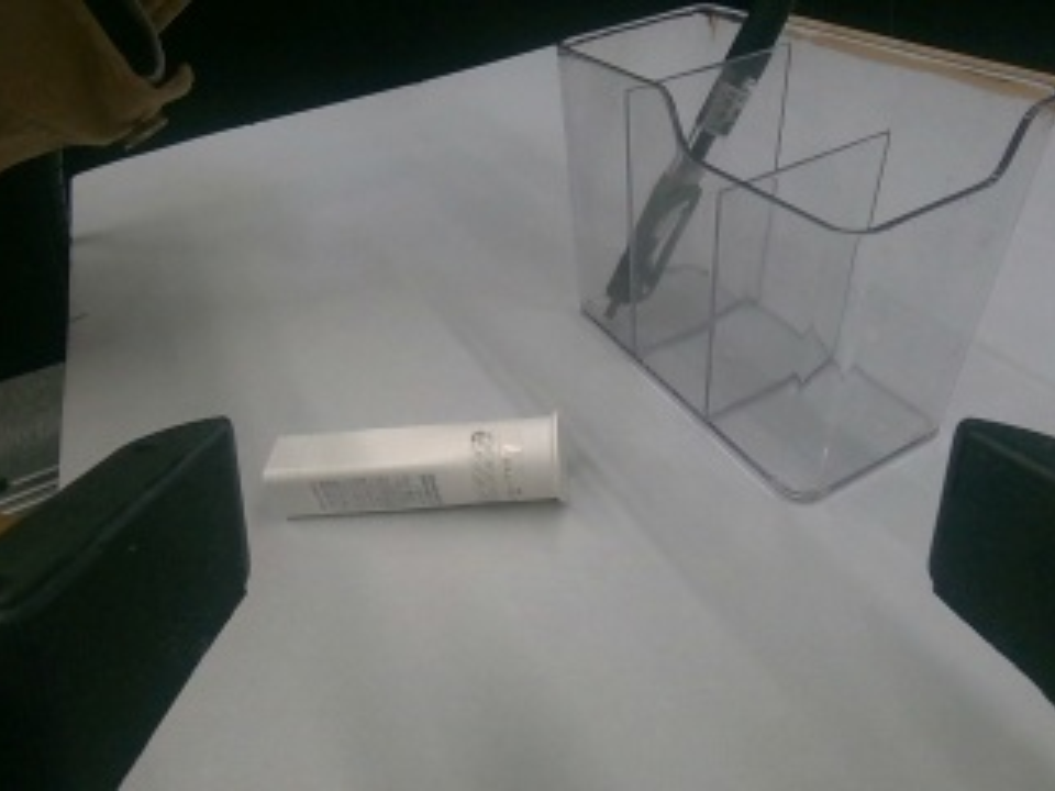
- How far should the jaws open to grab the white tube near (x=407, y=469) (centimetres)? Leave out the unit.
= 2.2
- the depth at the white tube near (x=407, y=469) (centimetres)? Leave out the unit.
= 20.5
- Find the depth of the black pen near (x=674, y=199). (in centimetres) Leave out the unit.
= 19.7
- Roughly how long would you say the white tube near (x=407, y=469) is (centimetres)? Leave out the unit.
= 8.6
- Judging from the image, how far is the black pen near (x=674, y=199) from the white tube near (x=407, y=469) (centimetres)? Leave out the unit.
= 10.6
